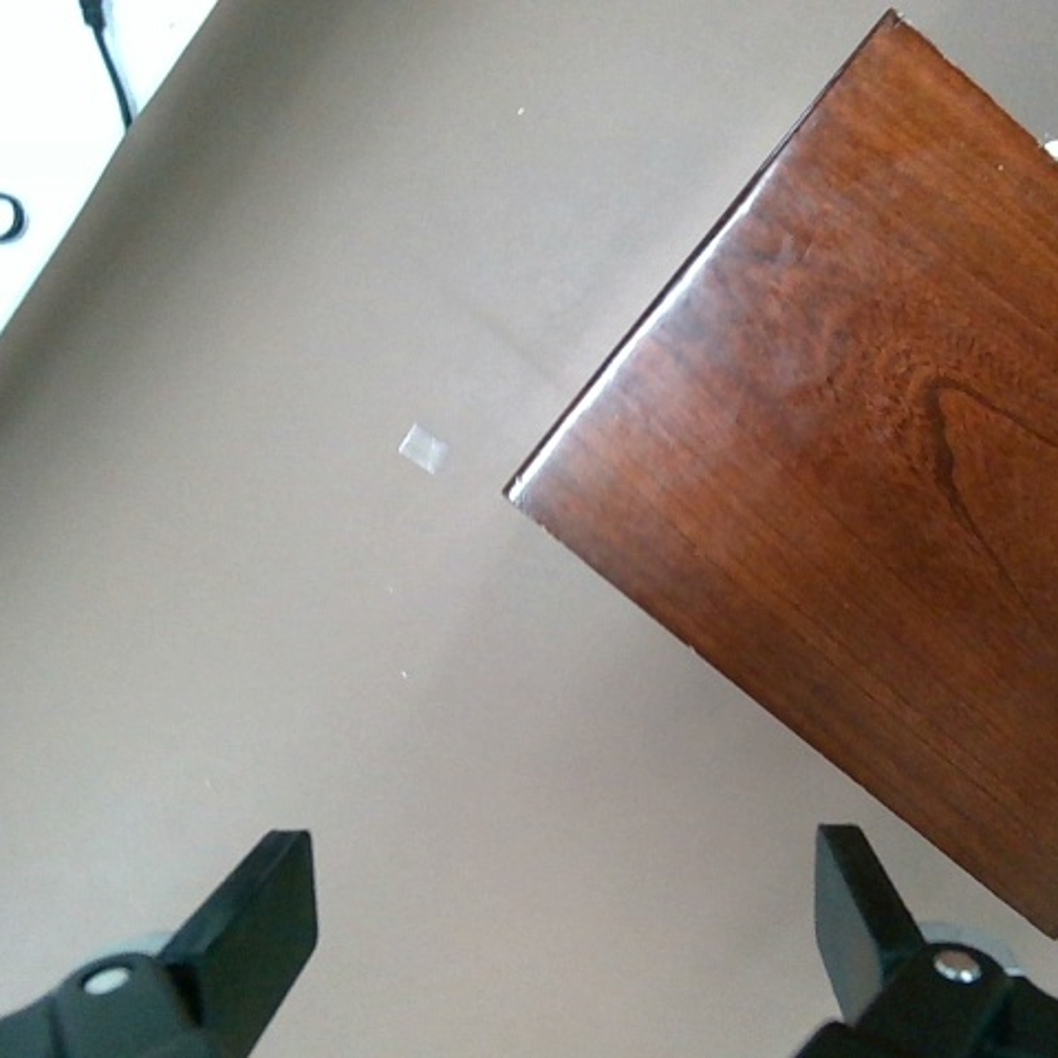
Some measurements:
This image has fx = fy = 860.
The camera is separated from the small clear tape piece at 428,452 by 59.5 cm.
